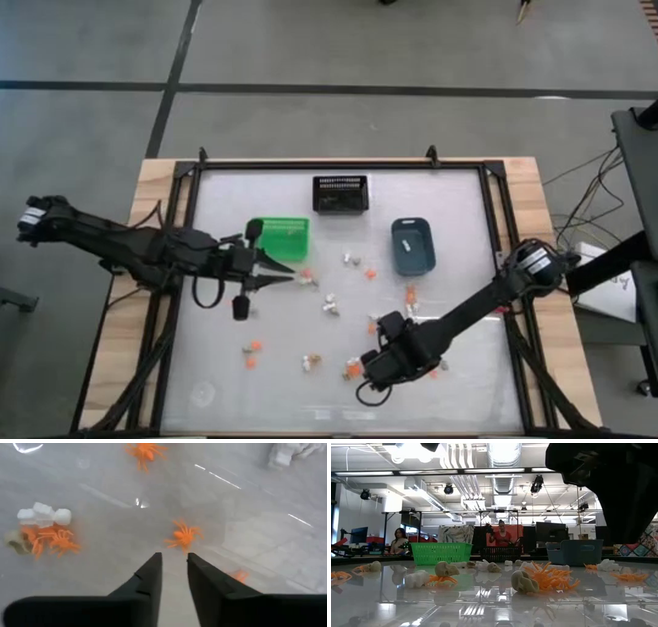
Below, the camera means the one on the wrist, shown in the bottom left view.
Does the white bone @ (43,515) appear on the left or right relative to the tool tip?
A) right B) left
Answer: B) left
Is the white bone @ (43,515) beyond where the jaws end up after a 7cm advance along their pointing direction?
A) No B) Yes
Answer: A) No
